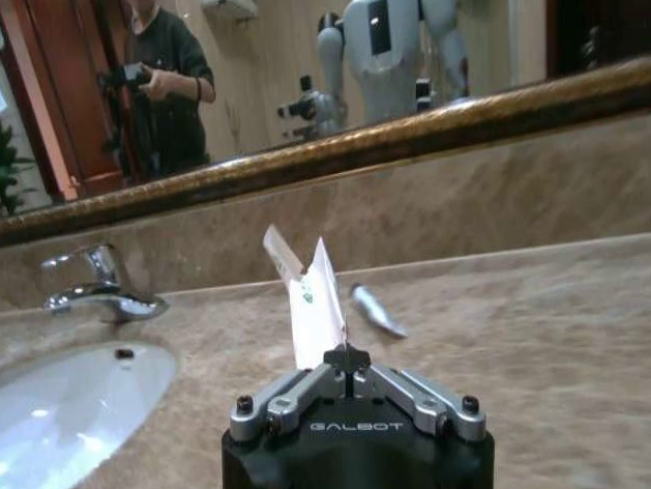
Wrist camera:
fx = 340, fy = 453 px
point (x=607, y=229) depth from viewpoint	47.1 cm
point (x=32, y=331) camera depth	71.1 cm
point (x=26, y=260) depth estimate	78.8 cm
